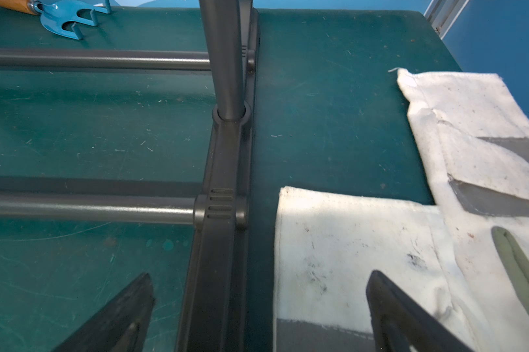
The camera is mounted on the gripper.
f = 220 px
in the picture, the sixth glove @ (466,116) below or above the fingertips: above
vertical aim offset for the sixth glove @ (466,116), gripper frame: 3 centimetres up
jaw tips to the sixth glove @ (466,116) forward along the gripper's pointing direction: 16 centimetres
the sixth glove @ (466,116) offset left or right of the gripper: 22 centimetres right
